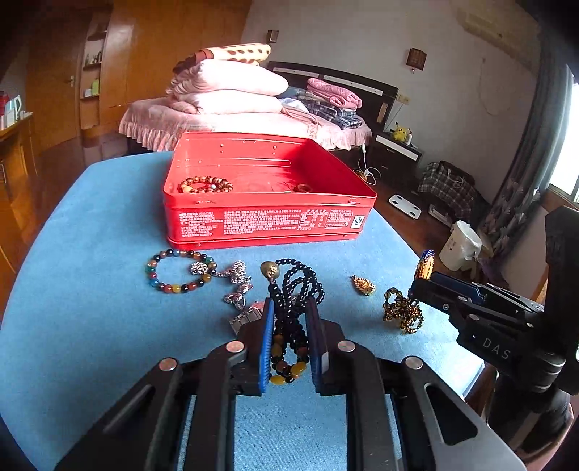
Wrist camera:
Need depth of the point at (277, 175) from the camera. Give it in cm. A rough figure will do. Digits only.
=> 40
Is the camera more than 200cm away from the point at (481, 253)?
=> No.
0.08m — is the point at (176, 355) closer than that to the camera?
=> No.
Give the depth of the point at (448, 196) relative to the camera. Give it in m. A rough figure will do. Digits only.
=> 1.72
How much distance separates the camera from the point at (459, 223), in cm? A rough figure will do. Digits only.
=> 116
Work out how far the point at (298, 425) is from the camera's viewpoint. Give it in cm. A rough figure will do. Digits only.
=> 12
